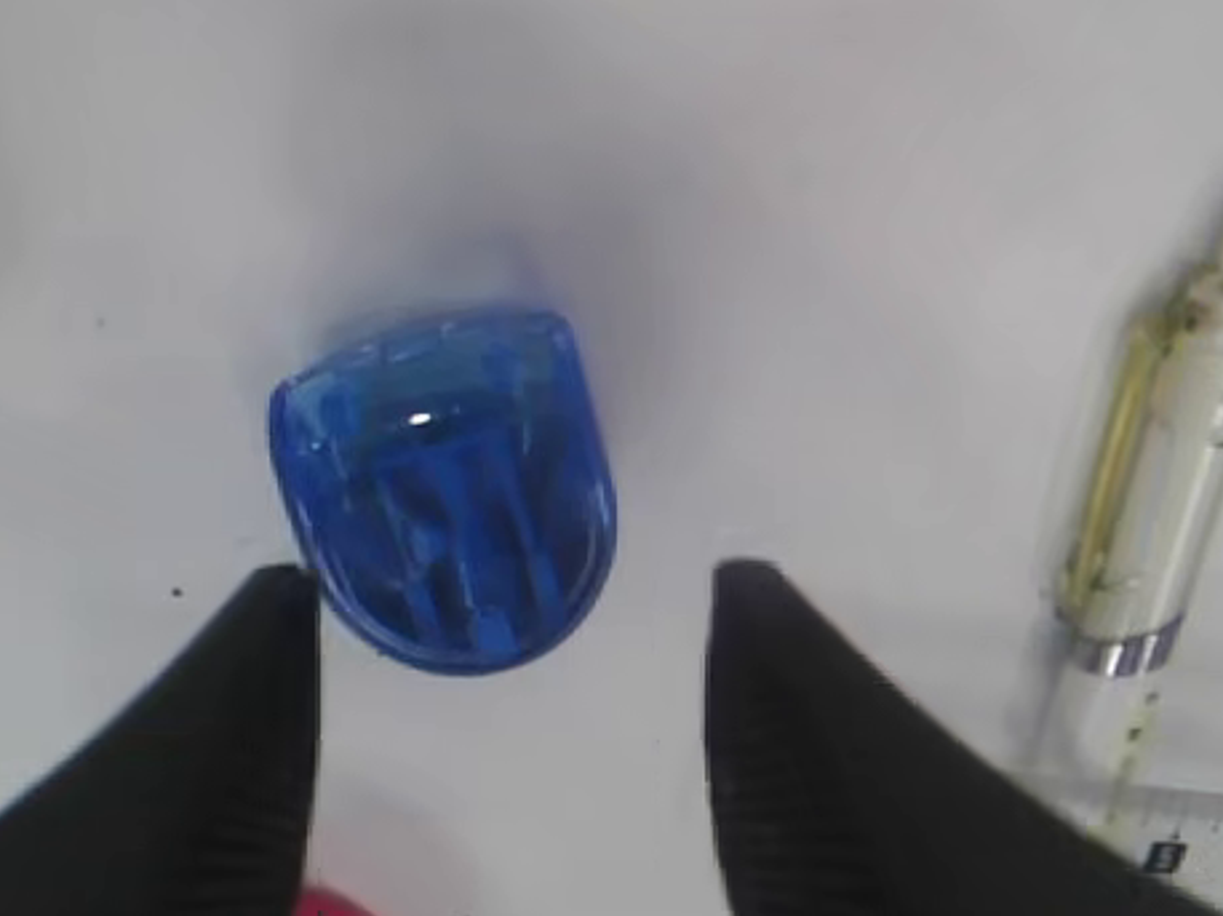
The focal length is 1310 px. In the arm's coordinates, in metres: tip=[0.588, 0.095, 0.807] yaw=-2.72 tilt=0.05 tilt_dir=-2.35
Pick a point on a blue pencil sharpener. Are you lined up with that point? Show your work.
Blue pencil sharpener: pixel (441, 484)
Going straight down, the gripper lands at: (500, 511)
Error right in the picture ≈ -0.006 m
Error up in the picture ≈ 0.003 m
Picture right, in the arm's axes = (cos(yaw), sin(yaw)) = (cos(-2.72), sin(-2.72)) = (-0.912, -0.409)
Picture up, in the arm's axes = (-sin(yaw), cos(yaw)) = (0.409, -0.912)
Move = error right × picture right + error up × picture up = -0.006 × (-0.912, -0.409) + 0.003 × (0.409, -0.912) = (0.007, 0.000) m
Target = tip + move = (0.588, 0.095) + (0.007, 0.000) = (0.595, 0.095) m
Length of the move = √(0.007² + 0.000²) = 0.007 m
Lined up (within 0.02 m)? 0.007 < 0.02, so yes
